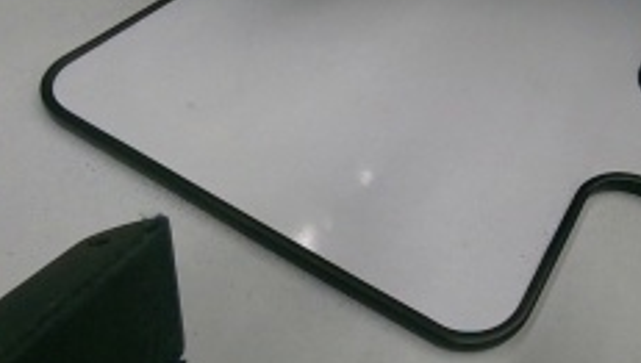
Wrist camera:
Along the viewing direction, how far away is the spot at pixel (467, 361)? Give it in cm. A rough figure will do.
=> Approximately 14cm
Along the viewing direction, how far away is the spot at pixel (364, 295)? Give it in cm. A rough figure will do.
=> Approximately 15cm
Along the viewing direction, how far away is the spot at pixel (439, 42)? Give it in cm. A rough figure will do.
=> Approximately 22cm
Along the viewing direction, how far away is the spot at pixel (639, 101)? Give it in cm. A rough figure will do.
=> Approximately 20cm
Along the viewing direction, how far away is the spot at pixel (353, 261)? Give it in cm. A rough figure will do.
=> Approximately 16cm
Along the viewing direction, how far away is the spot at pixel (559, 40)? Give it in cm. A rough figure will do.
=> Approximately 22cm
